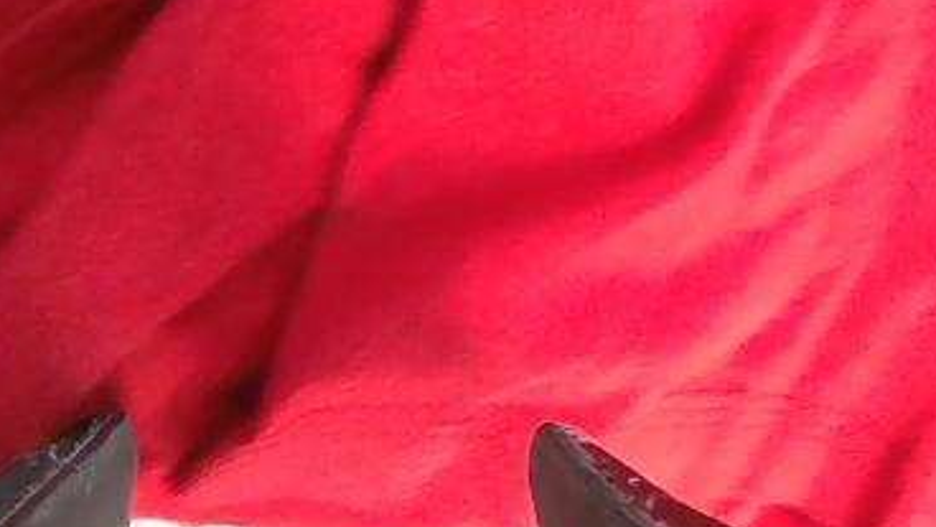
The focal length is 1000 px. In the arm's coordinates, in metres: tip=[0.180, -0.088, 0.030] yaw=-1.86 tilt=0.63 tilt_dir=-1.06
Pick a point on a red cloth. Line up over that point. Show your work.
Red cloth: at (344, 90)
Going straight down, the gripper lands at: (305, 422)
Error right in the image ≈ 0.009 m
Error up in the image ≈ 0.050 m
Image right, in the arm's axes = (cos(yaw), sin(yaw)) = (cos(-1.86), sin(-1.86)) = (-0.285, -0.958)
Image up, in the arm's axes = (-sin(yaw), cos(yaw)) = (0.958, -0.285)
Move = error right * image right + error up * image up = 0.009 * (-0.285, -0.958) + 0.050 * (0.958, -0.285) = (0.045, -0.023) m
Target = tip + move = (0.180, -0.088) + (0.045, -0.023) = (0.225, -0.111) m
Distance to move = sqrt(0.045^2 + (-0.023)^2) = 0.051 m
Lined up already (within 0.02 m)? 0.051 >= 0.02, so no
